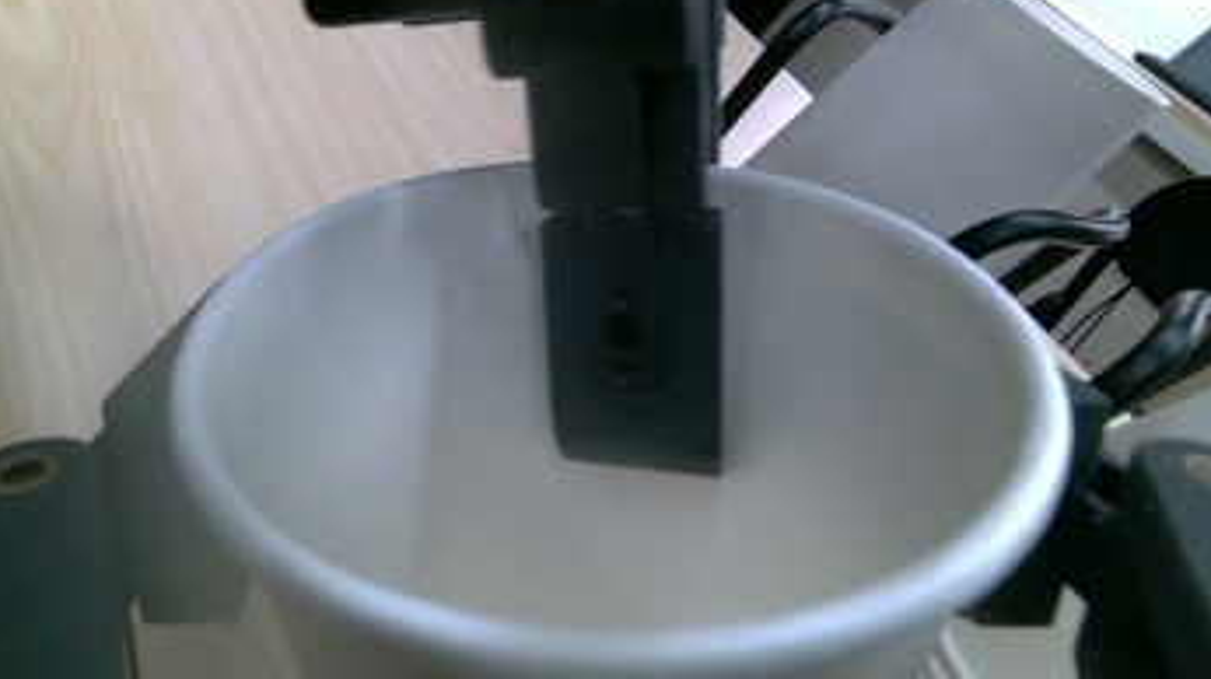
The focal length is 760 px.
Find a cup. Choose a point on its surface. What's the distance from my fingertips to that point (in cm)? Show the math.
Where the fingertips would meet: pixel (559, 302), depth ≈ 11.2 cm
Cup: pixel (456, 554), depth ≈ 9.7 cm
Forward = object depth - fingertip depth = 9.7 - 11.2 = -1.5 cm
Right of the fingertips ≈ -1.4 cm
Down from the fingertips ≈ 3.1 cm
Distance = sqrt(forward^2 + right^2 + down^2) = sqrt((-1.5)^2 + (-1.4)^2 + 3.1^2) = 3.7 cm
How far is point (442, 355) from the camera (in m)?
0.10
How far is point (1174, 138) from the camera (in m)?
1.21
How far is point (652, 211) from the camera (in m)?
0.09
